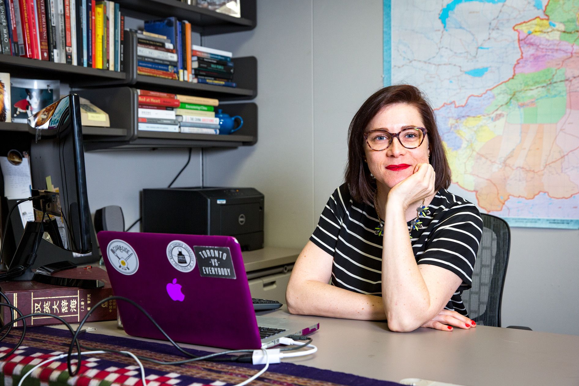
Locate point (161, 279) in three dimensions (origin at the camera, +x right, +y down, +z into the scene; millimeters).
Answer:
(-227, 154, 998)

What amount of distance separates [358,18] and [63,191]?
6.03 ft

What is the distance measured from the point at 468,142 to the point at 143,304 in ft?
5.80

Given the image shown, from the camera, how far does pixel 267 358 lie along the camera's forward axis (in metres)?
0.92

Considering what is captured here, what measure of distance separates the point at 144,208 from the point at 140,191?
0.14 metres

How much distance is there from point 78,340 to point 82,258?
4.02 feet

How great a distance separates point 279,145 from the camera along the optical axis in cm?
292

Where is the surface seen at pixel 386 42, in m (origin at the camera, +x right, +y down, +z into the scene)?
(0.45, -0.69, 2.57)

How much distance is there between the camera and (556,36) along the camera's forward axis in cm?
222

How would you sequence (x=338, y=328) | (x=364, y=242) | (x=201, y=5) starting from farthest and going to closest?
(x=201, y=5) > (x=364, y=242) > (x=338, y=328)

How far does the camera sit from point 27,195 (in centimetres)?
215

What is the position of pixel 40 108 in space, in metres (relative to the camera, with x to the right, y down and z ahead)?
(-1.00, -0.34, 2.26)

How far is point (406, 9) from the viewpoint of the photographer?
2518mm

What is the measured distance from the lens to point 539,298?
2314 mm

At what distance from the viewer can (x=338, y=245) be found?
1.59 metres

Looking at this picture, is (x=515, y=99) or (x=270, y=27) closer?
(x=515, y=99)

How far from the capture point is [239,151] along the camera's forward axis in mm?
3076

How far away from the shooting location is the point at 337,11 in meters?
2.70

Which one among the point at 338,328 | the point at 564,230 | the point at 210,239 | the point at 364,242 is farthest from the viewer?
the point at 564,230

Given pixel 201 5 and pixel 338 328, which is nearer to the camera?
pixel 338 328

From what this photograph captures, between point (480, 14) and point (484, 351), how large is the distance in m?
1.74

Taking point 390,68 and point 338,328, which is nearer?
point 338,328

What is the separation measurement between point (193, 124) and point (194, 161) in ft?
1.68
